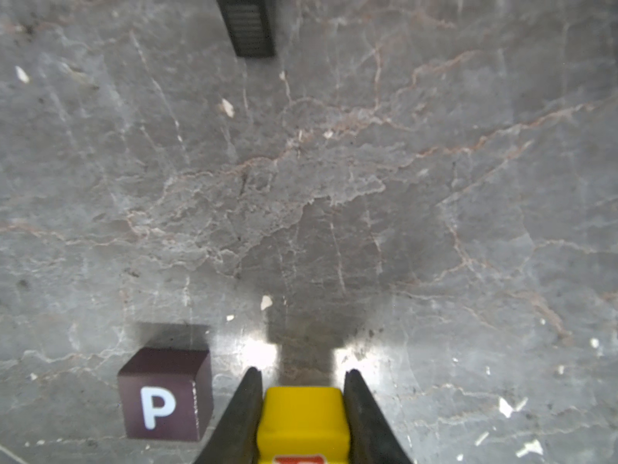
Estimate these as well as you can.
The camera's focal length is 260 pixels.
**How far is the yellow block at (304, 417) from me, looking through this camera?**
It's about 83 mm away.

**Say which is nearer to the lens: pixel (592, 360) or pixel (440, 51).**
It's pixel (440, 51).

**Say how far the yellow block at (304, 417) is from the dark floor at (352, 180).**
My estimate is 76 mm.

